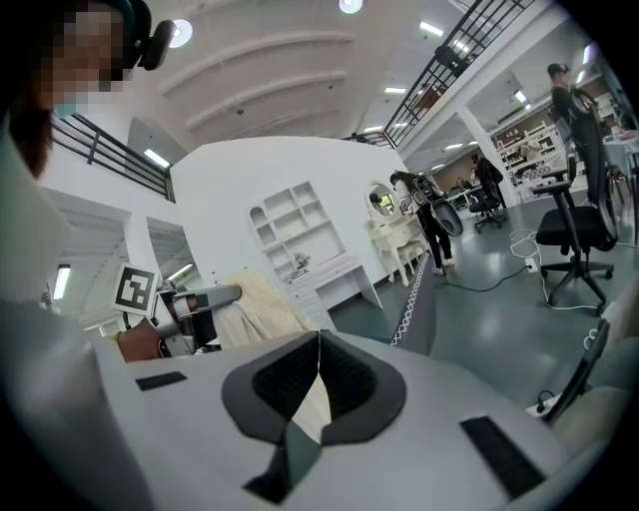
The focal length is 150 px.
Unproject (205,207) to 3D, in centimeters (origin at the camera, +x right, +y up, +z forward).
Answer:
(-176.0, 74.0, 188.9)

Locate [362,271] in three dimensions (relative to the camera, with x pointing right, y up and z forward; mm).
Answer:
(488, -190, 1742)

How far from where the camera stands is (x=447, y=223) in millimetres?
1346

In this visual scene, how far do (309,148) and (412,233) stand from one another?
81.35 inches

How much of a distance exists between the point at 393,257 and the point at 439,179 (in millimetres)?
7521

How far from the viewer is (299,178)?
6.870 feet

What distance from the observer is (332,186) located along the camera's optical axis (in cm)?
216.3

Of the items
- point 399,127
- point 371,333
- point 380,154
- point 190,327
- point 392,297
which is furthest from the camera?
point 399,127

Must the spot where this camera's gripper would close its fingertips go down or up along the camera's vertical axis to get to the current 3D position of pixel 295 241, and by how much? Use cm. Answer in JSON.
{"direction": "up", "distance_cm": 26.2}

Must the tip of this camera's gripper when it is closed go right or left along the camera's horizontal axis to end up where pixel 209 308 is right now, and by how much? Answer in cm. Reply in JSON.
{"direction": "left", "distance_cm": 16.2}

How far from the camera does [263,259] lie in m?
1.98

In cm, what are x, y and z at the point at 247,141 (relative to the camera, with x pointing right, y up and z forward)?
(-124.5, 192.1, 200.9)

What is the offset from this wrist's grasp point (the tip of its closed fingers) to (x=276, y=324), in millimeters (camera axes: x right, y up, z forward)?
(-70, -64, 131)

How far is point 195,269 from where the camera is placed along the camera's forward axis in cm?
338.7

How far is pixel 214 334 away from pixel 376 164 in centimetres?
293.7

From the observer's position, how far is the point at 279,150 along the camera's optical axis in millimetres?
2072

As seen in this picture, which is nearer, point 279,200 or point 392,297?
point 392,297

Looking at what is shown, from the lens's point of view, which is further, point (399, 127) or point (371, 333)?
point (399, 127)

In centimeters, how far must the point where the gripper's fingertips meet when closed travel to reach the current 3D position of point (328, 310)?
219.0

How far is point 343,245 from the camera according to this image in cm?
197.6

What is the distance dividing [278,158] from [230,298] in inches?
98.39

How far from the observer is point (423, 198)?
1.45 metres

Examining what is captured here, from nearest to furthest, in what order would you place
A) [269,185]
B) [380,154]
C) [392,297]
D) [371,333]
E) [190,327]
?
[190,327] < [371,333] < [392,297] < [269,185] < [380,154]

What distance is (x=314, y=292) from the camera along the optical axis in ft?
5.08

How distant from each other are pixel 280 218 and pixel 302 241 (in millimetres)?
436

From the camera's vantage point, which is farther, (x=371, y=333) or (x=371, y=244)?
(x=371, y=244)

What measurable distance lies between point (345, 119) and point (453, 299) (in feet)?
23.76
